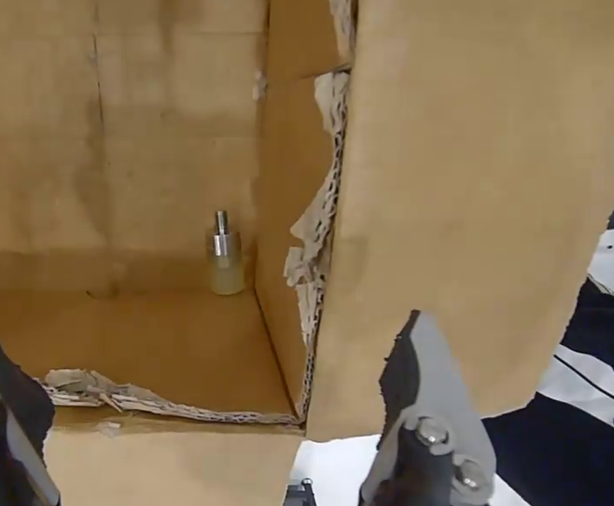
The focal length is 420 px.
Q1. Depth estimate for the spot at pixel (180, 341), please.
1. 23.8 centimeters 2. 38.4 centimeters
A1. 1

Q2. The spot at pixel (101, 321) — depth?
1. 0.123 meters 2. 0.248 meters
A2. 2

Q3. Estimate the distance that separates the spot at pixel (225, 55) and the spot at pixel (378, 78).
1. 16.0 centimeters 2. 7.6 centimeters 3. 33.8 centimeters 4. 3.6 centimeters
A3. 1

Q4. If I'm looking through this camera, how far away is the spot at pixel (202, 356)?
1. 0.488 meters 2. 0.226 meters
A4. 2

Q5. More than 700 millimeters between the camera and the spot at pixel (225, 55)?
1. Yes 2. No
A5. 2

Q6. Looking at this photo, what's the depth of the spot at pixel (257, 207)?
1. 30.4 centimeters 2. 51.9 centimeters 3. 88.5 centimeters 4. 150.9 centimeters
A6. 1

